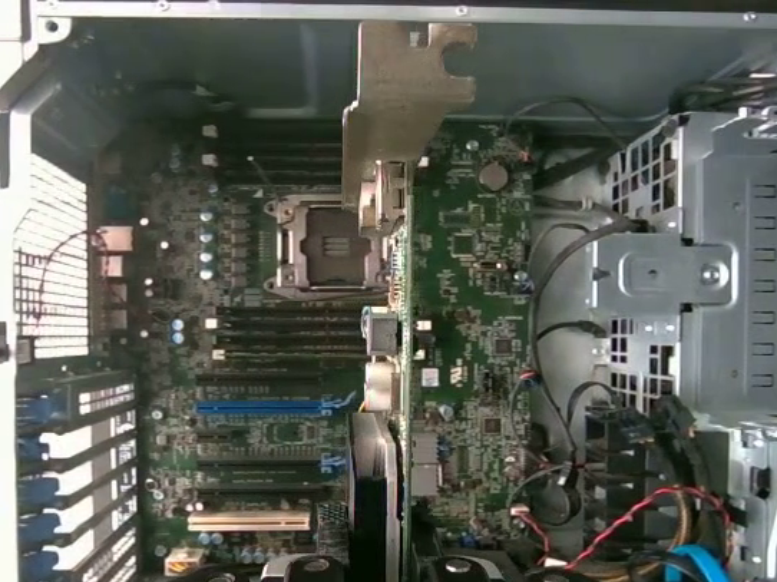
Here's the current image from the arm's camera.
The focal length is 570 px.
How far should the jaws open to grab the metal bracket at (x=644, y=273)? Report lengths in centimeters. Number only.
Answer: 4.7
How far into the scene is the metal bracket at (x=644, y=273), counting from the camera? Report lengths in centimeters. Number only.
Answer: 33.2
